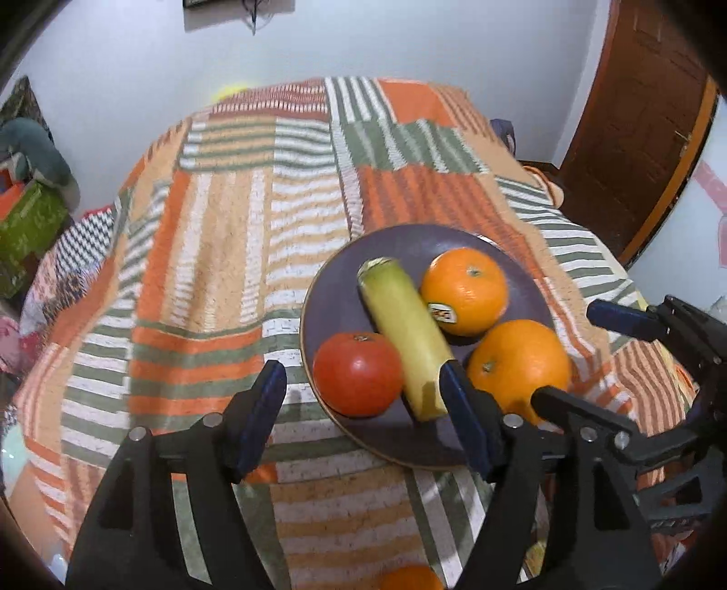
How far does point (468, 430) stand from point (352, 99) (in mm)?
480

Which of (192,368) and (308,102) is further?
(308,102)

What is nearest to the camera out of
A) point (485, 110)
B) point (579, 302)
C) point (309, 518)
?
point (309, 518)

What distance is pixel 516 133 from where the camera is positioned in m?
1.38

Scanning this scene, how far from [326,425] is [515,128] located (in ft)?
6.26

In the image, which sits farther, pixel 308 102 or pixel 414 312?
pixel 308 102

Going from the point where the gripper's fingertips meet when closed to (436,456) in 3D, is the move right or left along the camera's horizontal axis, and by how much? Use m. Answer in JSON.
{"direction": "right", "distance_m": 0.044}

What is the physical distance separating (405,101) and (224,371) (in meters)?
0.49

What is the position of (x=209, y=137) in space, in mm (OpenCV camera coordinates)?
(-197, -199, 275)

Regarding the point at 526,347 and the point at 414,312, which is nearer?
the point at 526,347

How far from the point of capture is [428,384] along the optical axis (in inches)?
5.89

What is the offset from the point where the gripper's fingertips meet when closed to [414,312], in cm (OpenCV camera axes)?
(3.1, -2.3, 4.2)

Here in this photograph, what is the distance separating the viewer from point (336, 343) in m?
0.14

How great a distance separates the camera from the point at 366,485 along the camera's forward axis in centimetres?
13.7

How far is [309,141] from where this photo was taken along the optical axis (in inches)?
12.56

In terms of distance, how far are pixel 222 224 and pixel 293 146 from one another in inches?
5.49

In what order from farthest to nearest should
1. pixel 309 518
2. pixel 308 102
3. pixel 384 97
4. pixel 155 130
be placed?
pixel 155 130 > pixel 384 97 > pixel 308 102 > pixel 309 518

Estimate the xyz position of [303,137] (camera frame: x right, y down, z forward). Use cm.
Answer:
(-8.0, -20.2, 31.7)

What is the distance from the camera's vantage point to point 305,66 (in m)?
0.82

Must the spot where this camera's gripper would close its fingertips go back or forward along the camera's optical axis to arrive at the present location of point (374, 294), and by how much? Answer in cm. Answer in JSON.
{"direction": "forward", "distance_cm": 5.5}

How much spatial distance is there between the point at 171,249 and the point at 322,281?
0.459 ft

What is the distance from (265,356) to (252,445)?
0.11m

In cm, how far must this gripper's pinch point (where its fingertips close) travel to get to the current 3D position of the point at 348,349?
1.5

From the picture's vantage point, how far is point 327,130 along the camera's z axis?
340 millimetres

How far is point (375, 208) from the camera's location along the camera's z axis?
0.892ft

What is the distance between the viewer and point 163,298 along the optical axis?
173 mm

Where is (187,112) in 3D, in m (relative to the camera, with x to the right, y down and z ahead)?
(-0.709, -0.722, 0.774)
